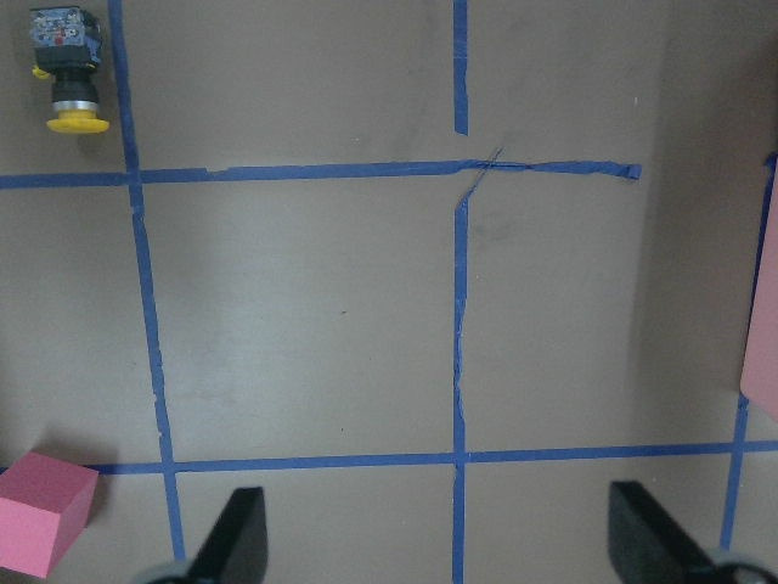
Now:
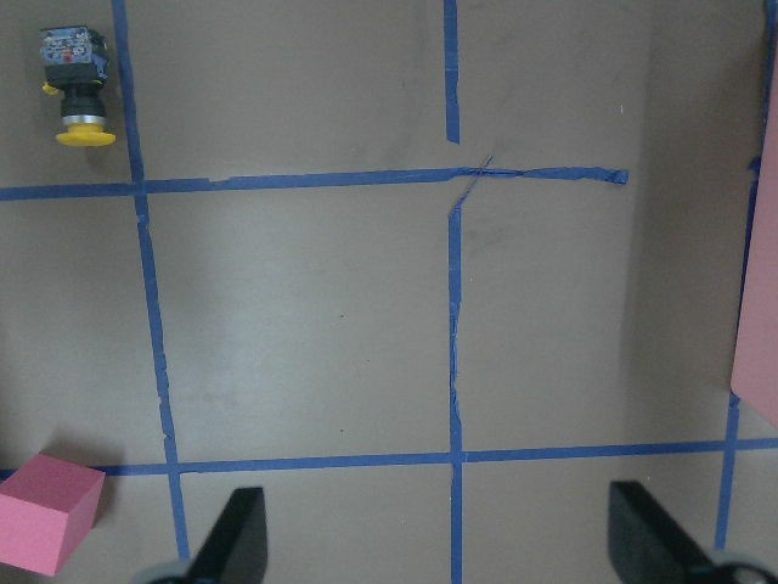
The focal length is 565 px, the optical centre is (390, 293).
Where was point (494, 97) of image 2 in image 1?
[504, 88]
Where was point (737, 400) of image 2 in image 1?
[746, 402]
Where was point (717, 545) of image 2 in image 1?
[722, 548]
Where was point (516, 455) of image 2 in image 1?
[520, 456]
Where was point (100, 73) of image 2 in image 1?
[93, 57]
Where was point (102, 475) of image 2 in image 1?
[95, 474]
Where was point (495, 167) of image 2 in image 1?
[504, 160]
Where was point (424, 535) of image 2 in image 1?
[426, 537]
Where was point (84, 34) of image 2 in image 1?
[76, 15]
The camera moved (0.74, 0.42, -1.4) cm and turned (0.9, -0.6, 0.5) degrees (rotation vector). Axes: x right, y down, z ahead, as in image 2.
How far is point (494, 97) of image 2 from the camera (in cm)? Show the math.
Same point in image 1: (504, 88)
Lens distortion: small
With the camera's turn undone = (504, 88) rotated by (-0.9, 0.6, -0.5) degrees = (508, 97)
Disparity in x = 508 - 494 = 14 px
Pixels from centre = 508 - 390 = 118 px
Depth = (focal length * move right - pixels from centre * move ahead) / disparity = (565 * 0.74 - 118 * (-1.4)) / 14 = (418.1 - (-165.2)) / 14 = 583.3 / 14 = 41.7 cm
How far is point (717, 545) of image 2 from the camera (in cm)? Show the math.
Same point in image 1: (722, 548)
Lens distortion: small
With the camera's turn undone = (722, 548) rotated by (-0.9, 0.6, -0.5) degrees = (735, 557)
Disparity in x = 735 - 717 = 18 px
Pixels from centre = 735 - 390 = 345 px
Depth = (focal length * move right - pixels from centre * move ahead) / disparity = (565 * 0.74 - 345 * (-1.4)) / 18 = (418.1 - (-483)) / 18 = 901.1 / 18 = 50.1 cm
